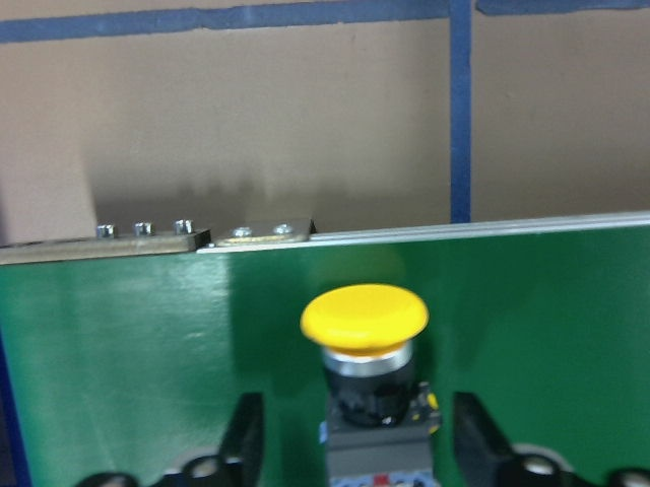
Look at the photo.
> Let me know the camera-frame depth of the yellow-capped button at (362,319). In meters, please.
About 0.148 meters.
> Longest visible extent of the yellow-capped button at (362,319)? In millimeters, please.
I'd say 41 millimeters.
